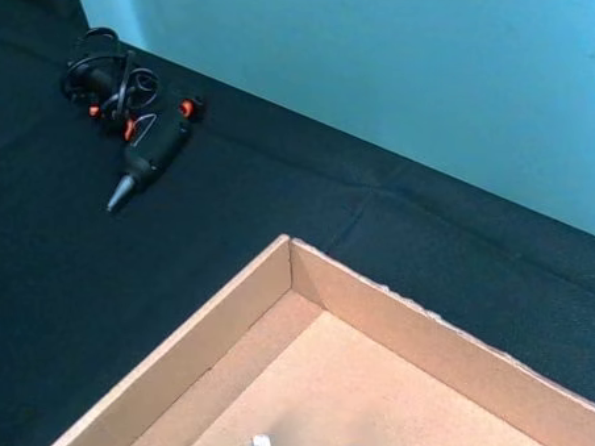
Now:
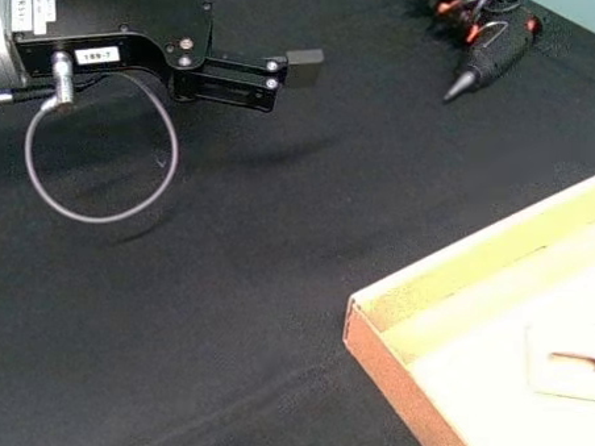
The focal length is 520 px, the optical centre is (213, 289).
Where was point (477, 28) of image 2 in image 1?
[131, 124]
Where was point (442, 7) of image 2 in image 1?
[92, 110]
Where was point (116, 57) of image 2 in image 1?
out of view
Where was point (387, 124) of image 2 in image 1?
[55, 255]
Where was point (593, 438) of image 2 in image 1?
out of view
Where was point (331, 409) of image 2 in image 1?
out of view
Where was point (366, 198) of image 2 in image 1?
[27, 358]
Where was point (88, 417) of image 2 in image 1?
out of view
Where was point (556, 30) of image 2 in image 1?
[221, 101]
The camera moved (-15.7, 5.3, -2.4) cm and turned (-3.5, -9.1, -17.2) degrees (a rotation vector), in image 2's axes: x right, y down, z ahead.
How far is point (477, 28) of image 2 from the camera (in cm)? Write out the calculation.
Match in image 1: (131, 124)
Lens distortion: small
Corrected for the turn = (131, 124) rotated by (3.5, 9.1, 17.2) degrees = (270, 85)
Shift in x = 270 - 477 = -207 px
Pixels from centre = 270 - 213 = 57 px
Depth = (focal length * move right - pixels from centre * move ahead) / shift = (520 * (-15.7) - 57 * (-2.4)) / (-207) = (-8164 - (-136.8)) / (-207) = -8027.2 / (-207) = 38.8 cm
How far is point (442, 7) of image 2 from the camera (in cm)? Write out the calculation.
Match in image 1: (92, 110)
Lens distortion: small
Corrected for the turn = (92, 110) rotated by (3.5, 9.1, 17.2) degrees = (237, 61)
Shift in x = 237 - 442 = -205 px
Pixels from centre = 237 - 213 = 24 px
Depth = (focal length * move right - pixels from centre * move ahead) / shift = (520 * (-15.7) - 24 * (-2.4)) / (-205) = (-8164 - (-57.6)) / (-205) = -8106.4 / (-205) = 39.5 cm
